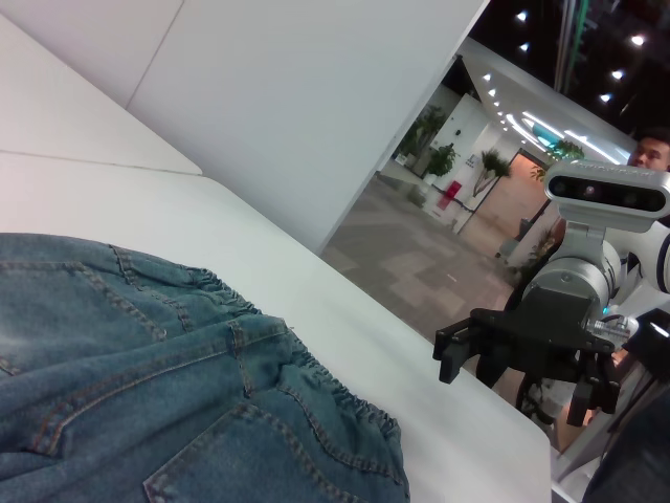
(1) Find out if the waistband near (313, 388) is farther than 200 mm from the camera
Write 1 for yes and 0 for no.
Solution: 1
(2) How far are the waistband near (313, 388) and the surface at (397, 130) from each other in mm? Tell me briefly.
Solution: ~504 mm
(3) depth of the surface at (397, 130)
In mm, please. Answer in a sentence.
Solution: Its depth is about 884 mm.
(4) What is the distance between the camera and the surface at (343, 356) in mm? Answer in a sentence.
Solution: I'd say 624 mm.
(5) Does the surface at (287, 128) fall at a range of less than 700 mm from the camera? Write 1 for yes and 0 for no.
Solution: 0
